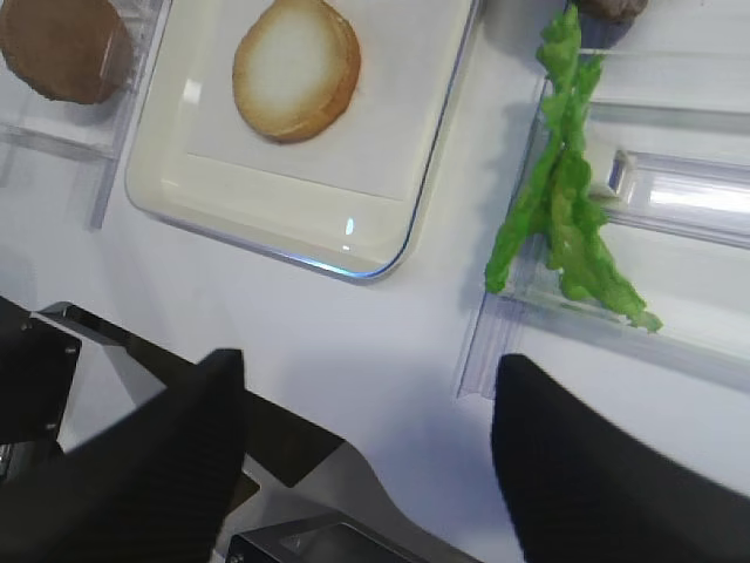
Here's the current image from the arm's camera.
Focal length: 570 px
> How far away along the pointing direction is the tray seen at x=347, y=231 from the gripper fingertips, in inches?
About 9.1 in
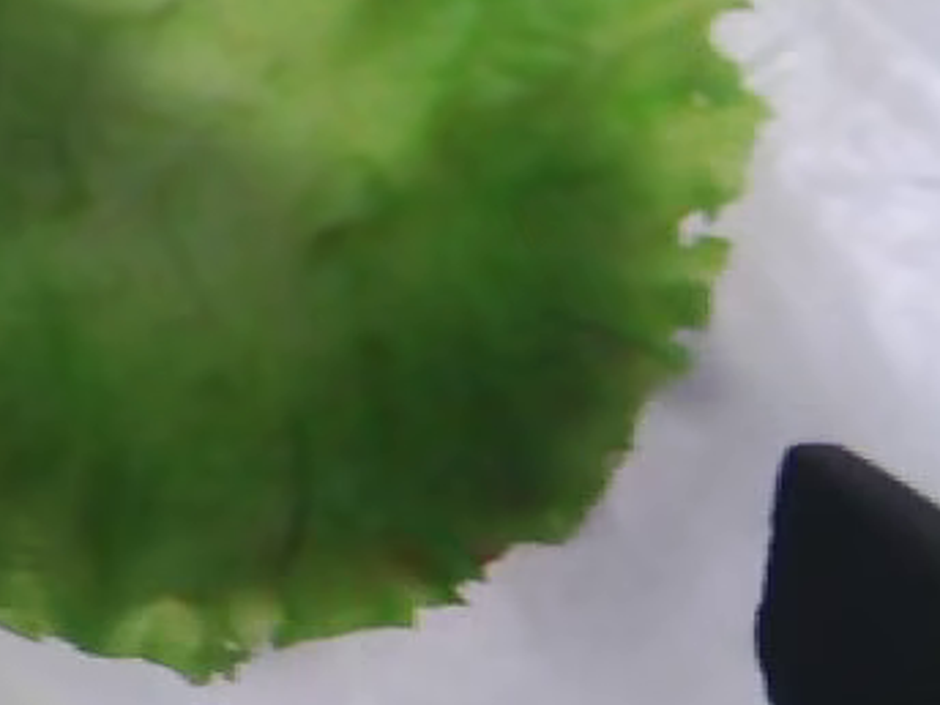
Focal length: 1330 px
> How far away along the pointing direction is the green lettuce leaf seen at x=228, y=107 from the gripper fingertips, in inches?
About 1.2 in
